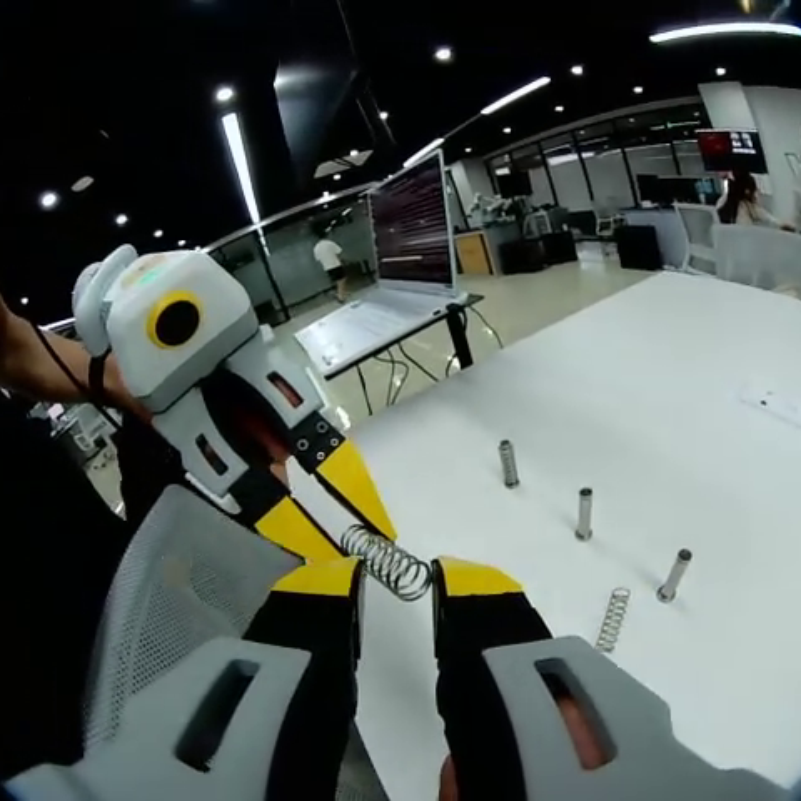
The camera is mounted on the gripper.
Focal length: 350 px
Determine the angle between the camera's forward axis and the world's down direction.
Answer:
64 deg
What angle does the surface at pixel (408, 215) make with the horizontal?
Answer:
77 deg
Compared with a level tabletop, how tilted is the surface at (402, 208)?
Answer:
77 deg
